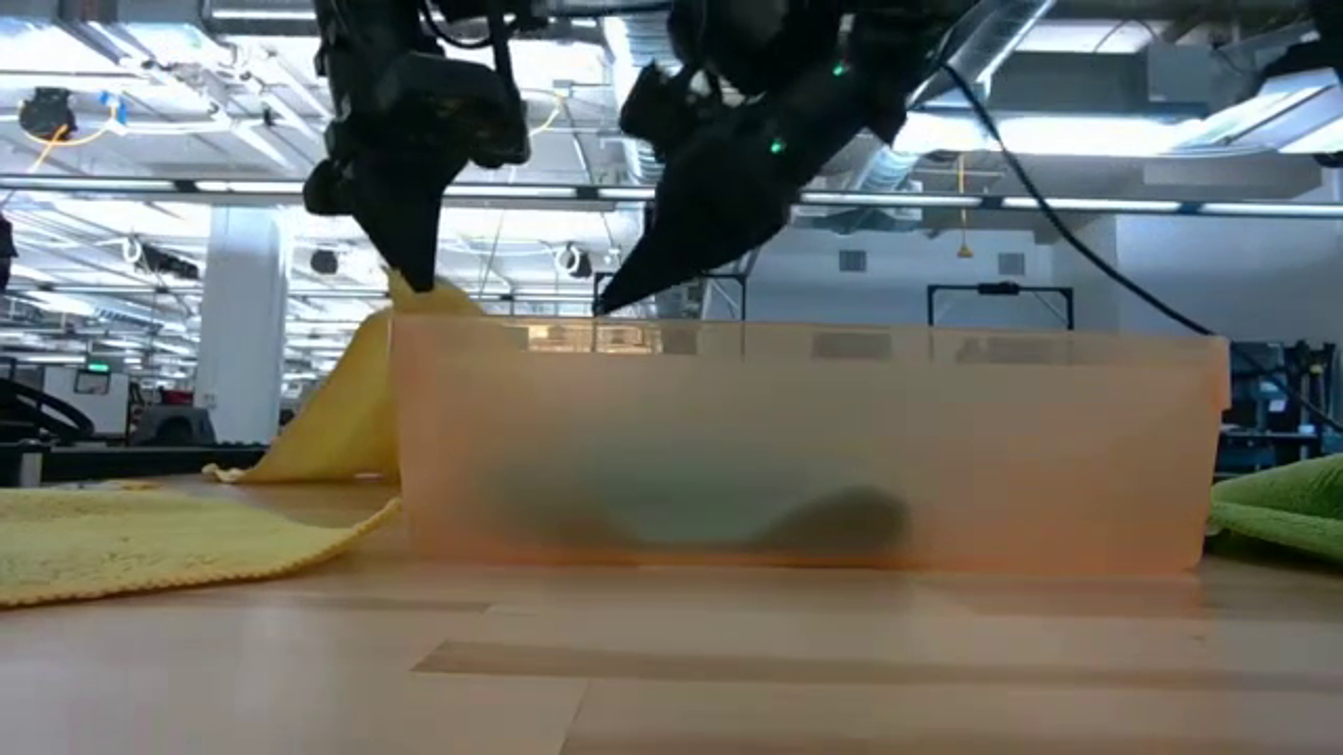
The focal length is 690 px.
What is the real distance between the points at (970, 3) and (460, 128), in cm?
30.8
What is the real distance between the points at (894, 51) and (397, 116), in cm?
28.5
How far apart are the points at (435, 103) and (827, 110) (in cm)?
21.7
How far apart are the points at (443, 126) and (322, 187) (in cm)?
10.1
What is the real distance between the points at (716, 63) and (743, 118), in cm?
5.8
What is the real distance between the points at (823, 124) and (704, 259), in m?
0.110
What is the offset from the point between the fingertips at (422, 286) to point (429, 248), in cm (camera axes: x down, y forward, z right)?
-2.1, -0.5, 0.5
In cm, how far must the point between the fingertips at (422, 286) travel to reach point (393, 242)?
2.9
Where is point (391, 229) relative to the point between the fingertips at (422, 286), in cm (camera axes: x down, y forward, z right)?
-2.9, -1.9, -1.0
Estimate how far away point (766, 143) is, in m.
0.395
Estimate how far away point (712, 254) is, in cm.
37.8
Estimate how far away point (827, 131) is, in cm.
40.2
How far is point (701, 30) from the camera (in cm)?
42.2
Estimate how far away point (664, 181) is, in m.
0.360
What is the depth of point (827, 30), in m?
0.414
